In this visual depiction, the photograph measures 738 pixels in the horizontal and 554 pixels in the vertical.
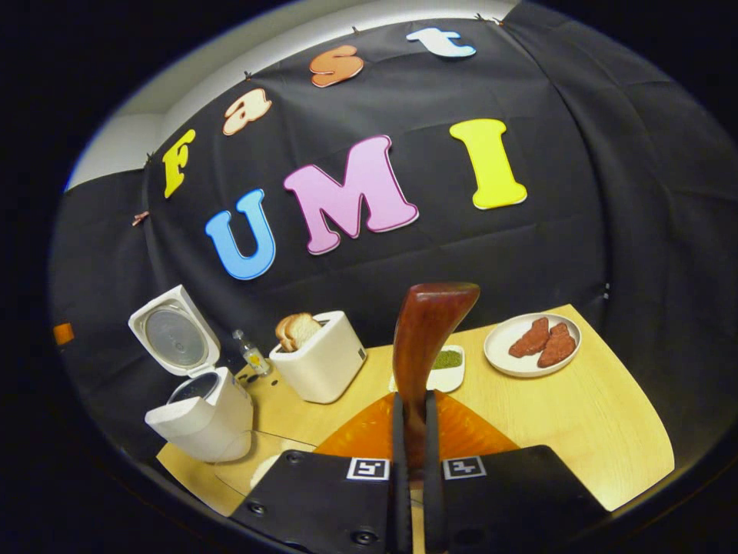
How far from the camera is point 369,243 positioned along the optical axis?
709 mm

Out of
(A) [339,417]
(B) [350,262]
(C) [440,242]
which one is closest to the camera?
(A) [339,417]

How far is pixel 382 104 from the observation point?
1.859 ft

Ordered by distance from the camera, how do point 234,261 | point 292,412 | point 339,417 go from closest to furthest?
point 339,417 → point 292,412 → point 234,261

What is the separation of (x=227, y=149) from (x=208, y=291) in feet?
2.121

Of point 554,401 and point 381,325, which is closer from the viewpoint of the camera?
point 554,401

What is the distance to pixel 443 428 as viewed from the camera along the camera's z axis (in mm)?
84

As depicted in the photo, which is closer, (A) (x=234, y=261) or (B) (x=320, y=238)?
(B) (x=320, y=238)

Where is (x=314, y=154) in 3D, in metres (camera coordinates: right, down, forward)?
(-0.185, -0.427, 0.666)

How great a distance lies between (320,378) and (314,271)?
40.7cm

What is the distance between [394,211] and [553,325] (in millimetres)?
520

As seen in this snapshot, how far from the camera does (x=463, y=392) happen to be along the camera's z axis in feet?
1.239

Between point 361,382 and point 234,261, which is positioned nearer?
point 361,382

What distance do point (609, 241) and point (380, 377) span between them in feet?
2.719

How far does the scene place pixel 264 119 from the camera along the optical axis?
67.3 cm

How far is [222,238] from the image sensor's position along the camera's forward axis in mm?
827

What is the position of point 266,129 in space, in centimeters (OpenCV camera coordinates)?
(-40.3, -59.4, 68.3)

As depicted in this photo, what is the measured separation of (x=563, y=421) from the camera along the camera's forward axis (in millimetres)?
206

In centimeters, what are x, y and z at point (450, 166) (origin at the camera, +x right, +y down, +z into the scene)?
(20.9, -34.3, 58.0)

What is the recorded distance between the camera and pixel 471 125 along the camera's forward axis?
524 millimetres

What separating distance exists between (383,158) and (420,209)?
20.0 cm

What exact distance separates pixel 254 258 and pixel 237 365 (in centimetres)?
57.1

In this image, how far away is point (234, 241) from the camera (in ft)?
2.738
